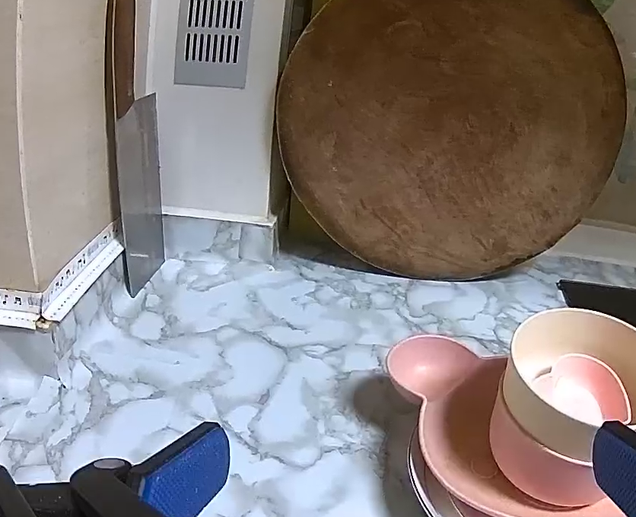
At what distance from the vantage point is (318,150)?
1.936ft

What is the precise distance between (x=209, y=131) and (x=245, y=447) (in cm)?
35.1

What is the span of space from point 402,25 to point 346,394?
1.159ft

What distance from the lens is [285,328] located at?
1.809ft

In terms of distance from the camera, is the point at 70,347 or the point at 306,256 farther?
the point at 306,256

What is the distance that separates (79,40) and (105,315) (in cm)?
25.8

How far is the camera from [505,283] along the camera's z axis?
0.670m

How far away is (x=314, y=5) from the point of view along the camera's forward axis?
627 millimetres

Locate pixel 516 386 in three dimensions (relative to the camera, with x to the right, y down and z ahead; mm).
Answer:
(116, 76, 316)

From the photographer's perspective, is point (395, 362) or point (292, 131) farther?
point (292, 131)

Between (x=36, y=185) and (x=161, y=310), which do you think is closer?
(x=36, y=185)

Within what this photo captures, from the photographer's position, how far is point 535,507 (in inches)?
12.89

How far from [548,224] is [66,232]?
0.516m

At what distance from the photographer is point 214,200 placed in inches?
25.24

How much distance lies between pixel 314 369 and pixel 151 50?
0.379m

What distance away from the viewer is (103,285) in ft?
1.727

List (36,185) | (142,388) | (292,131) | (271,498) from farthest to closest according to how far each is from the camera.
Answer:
(292,131) > (142,388) > (36,185) > (271,498)

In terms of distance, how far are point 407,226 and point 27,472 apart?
458 mm

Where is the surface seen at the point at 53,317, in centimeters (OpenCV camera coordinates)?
(-21.9, 4.5, 43.2)

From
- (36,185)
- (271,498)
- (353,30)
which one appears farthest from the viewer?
(353,30)

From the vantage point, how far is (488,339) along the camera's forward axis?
55.6 centimetres

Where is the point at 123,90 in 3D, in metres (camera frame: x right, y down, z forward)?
(-0.184, -0.156, 0.494)

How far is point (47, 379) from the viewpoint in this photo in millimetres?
439
